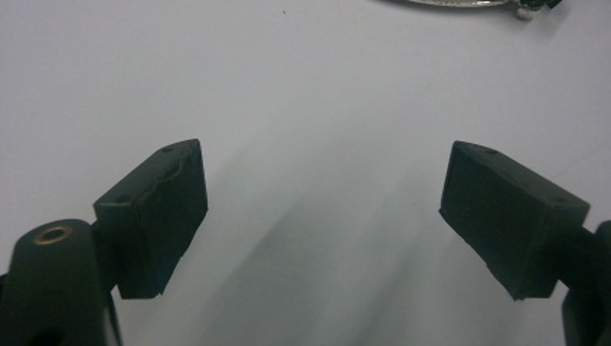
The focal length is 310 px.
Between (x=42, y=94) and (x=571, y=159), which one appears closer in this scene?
(x=571, y=159)

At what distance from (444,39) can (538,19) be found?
0.182ft

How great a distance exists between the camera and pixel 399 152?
0.439 feet

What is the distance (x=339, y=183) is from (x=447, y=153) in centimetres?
4.8

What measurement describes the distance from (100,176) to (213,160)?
0.166 feet

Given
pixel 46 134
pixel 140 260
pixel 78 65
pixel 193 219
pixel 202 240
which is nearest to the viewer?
pixel 140 260

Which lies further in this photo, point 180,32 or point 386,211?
point 180,32

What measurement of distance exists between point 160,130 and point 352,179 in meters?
0.093

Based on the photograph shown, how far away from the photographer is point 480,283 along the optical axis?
10.4 centimetres

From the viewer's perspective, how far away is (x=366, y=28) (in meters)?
0.179

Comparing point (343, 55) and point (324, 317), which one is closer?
point (324, 317)

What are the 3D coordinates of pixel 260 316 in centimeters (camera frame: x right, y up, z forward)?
(-1.4, -4.8, 10.3)

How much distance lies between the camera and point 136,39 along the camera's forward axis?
0.615 ft

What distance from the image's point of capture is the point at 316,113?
14.8 centimetres

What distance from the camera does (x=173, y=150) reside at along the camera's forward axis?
0.091 meters

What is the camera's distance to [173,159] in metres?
0.085

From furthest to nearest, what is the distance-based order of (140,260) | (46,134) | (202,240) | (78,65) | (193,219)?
(78,65) → (46,134) → (202,240) → (193,219) → (140,260)

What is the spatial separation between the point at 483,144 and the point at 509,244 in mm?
73

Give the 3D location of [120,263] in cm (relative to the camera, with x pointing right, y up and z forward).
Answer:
(-4.1, -2.0, 6.9)

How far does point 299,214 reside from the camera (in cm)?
12.2

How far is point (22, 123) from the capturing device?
156mm

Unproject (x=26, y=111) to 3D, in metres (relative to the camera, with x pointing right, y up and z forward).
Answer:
(-0.144, 0.031, 0.161)

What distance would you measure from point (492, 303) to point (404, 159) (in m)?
0.060
